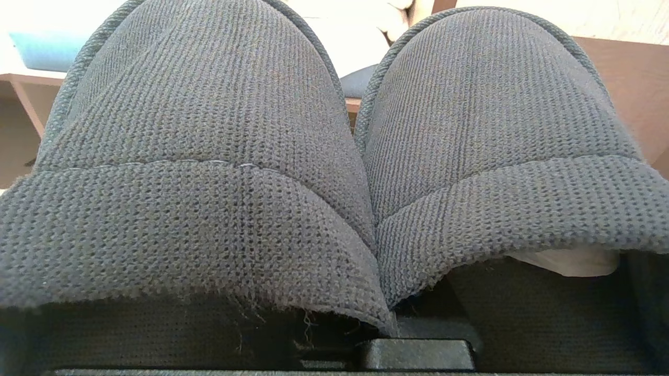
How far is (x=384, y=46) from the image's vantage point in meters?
0.615
